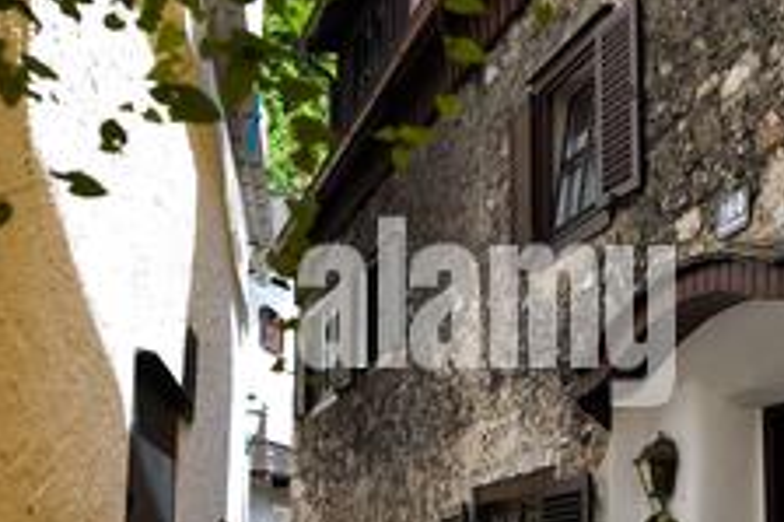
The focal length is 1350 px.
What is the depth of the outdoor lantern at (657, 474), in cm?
737.1
